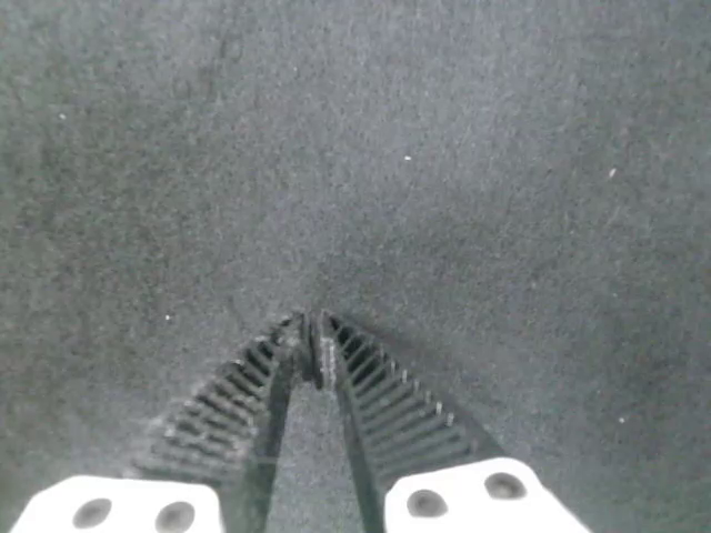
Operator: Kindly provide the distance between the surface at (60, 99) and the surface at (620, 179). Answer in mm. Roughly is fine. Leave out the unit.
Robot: 132
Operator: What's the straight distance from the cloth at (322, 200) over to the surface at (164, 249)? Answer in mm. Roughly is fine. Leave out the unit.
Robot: 40
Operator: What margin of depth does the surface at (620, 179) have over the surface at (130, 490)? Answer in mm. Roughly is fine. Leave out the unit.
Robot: 50
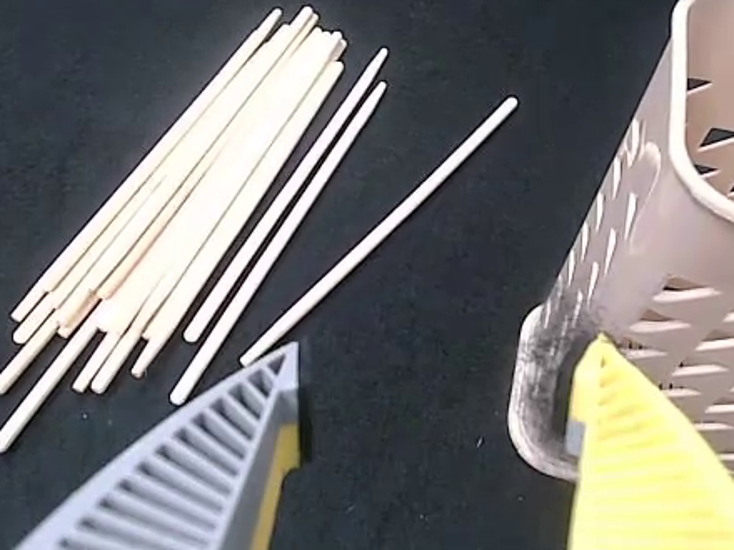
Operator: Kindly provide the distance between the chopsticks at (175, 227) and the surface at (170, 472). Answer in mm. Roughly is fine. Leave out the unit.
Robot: 234
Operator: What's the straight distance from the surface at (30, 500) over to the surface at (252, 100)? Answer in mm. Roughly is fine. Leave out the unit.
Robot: 198
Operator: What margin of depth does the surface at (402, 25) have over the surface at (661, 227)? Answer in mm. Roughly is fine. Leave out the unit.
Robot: 238
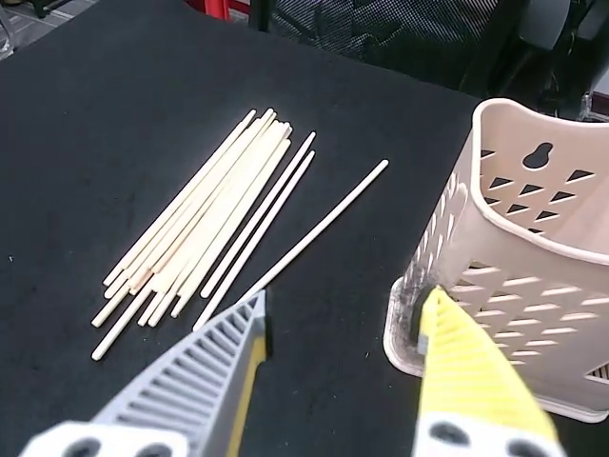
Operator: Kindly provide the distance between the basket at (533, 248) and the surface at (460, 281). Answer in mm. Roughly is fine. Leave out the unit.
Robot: 36
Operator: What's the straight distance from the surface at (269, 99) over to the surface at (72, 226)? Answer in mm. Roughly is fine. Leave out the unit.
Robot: 214
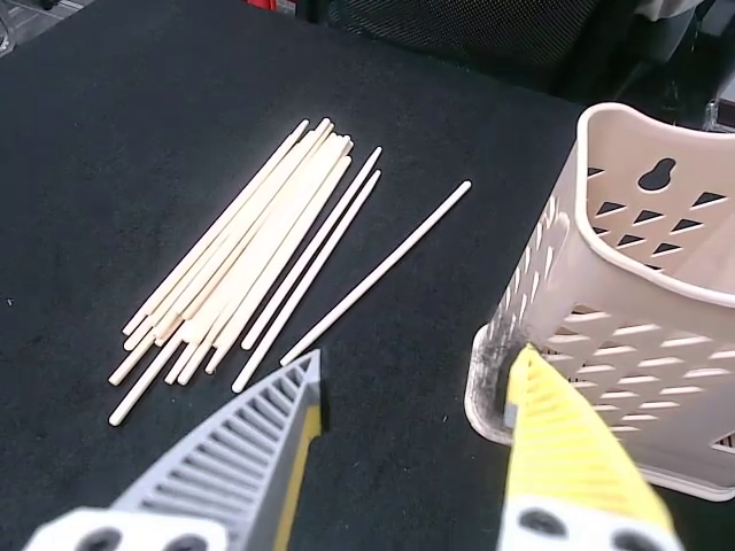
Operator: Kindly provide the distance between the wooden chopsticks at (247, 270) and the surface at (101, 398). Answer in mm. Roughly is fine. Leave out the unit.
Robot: 106
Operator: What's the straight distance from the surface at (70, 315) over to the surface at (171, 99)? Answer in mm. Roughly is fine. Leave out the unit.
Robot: 196
